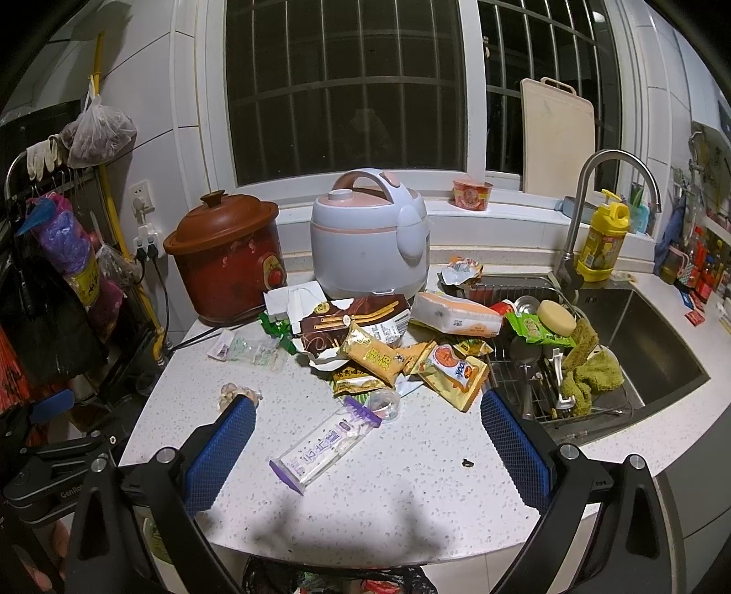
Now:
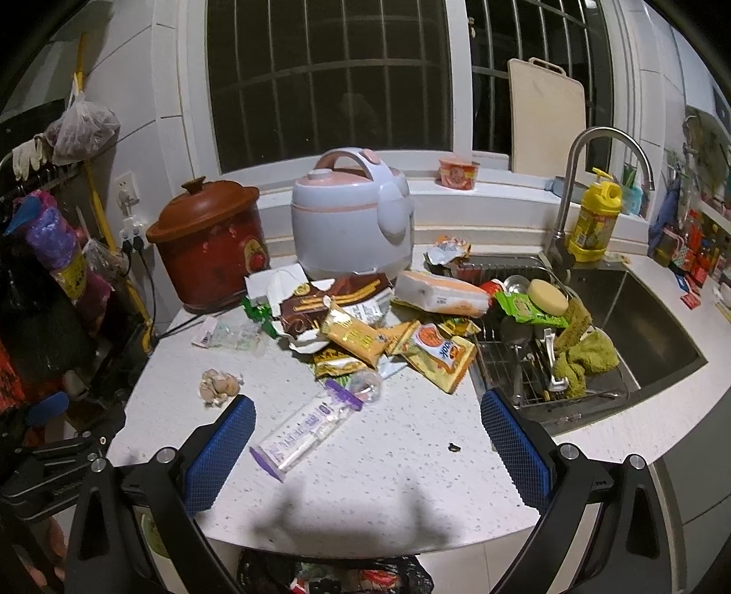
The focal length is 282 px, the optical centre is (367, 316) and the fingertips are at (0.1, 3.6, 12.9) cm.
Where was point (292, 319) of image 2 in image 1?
[312, 337]
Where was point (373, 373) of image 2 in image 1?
[392, 391]
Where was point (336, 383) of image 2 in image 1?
[355, 400]
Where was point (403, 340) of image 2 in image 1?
[420, 360]
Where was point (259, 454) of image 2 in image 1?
[280, 468]
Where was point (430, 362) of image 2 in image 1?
[446, 381]
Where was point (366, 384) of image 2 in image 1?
[385, 402]
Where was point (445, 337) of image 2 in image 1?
[460, 358]
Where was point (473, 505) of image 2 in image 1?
[484, 517]
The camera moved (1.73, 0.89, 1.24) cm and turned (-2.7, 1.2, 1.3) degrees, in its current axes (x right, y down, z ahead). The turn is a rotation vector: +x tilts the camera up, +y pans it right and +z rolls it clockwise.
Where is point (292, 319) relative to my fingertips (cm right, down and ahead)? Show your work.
In image 1: (312, 337)
Lens distortion: too large to triangulate
Depth: about 36.7 cm
Right of the camera: about -10.0 cm
Down from the camera: about 0.4 cm
From the fingertips = (right, down, depth) - fingertips = (-10.0, 0.4, 36.7) - (0.1, 3.6, 12.9) = (-10.1, -3.2, 23.8) cm
If I closed now, would that point be between the fingertips? no
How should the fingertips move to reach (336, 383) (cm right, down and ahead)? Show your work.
In image 1: (355, 400)
Lens distortion: small
Without the rotation = (355, 400) rotated by (2.7, -1.2, -1.3) degrees = (351, 386)
Disparity in x = 351 - 336 = 15 px
Pixels from centre = 351 - 367 = -16 px
Depth = (focal length * move right - pixels from centre * move ahead) / disparity = (282 * 1.73 - (-16) * 1.24) / 15 = (487.86 - (-19.84)) / 15 = 507.7 / 15 = 33.8 cm
Right of the camera: about -3.9 cm
Down from the camera: about 8.2 cm
From the fingertips = (right, down, depth) - fingertips = (-3.9, 8.2, 33.8) - (0.1, 3.6, 12.9) = (-4.0, 4.6, 20.9) cm
If I closed now, would that point be between the fingertips? no
